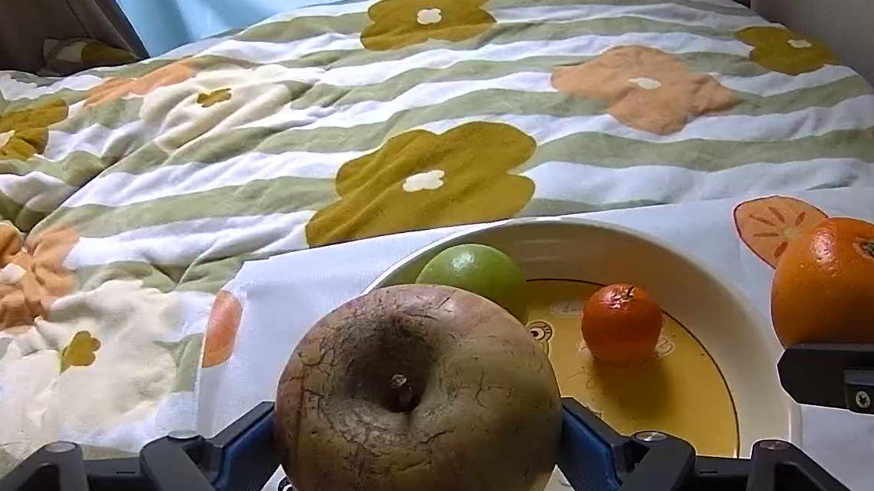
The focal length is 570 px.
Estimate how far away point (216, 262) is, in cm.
63.2
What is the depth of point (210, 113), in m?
0.849
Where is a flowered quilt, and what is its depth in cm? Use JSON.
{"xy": [75, 223], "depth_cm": 72.7}
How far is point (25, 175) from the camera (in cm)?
75.2
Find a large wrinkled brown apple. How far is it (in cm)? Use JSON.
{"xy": [417, 404], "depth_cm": 11.8}
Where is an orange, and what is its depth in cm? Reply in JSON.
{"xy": [623, 322], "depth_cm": 22.7}
